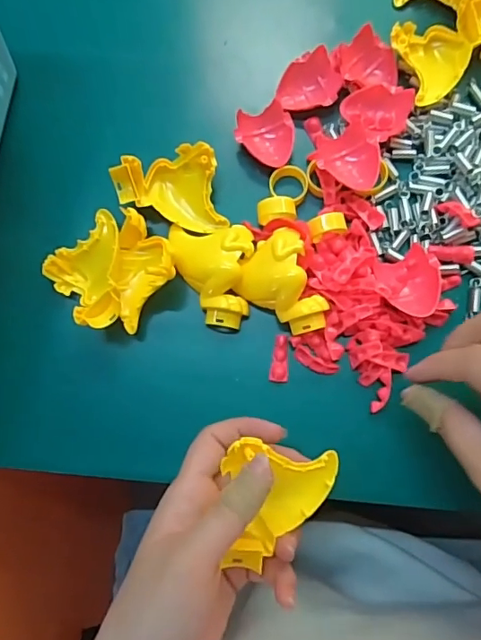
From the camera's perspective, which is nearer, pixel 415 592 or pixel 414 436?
pixel 414 436

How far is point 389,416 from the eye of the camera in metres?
0.32

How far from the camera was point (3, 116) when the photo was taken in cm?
35.9

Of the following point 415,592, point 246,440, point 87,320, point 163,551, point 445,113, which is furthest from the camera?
point 415,592

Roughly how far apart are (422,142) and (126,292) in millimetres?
221

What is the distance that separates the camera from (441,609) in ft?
1.18

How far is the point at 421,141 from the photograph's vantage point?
0.34 metres

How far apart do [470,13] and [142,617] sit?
0.40m

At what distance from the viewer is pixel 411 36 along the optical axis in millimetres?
347

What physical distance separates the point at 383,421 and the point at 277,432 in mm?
76

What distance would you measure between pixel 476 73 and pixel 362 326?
0.650 feet

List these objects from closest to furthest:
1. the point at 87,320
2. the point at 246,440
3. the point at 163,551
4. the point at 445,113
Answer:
the point at 163,551
the point at 246,440
the point at 87,320
the point at 445,113

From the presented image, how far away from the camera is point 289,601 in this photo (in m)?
0.25

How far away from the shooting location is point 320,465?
27.0cm

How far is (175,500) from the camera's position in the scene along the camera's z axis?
0.849 ft

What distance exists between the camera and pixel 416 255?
0.32m

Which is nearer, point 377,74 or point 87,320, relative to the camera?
point 87,320

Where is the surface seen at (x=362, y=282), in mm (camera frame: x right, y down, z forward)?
(76, -23, 317)

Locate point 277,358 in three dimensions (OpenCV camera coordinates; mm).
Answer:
(24, 25, 328)

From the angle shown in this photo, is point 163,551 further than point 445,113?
No

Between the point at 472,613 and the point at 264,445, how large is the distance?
8.82 inches

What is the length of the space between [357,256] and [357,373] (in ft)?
0.24

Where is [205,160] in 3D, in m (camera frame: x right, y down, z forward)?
(-0.022, -0.104, 0.331)
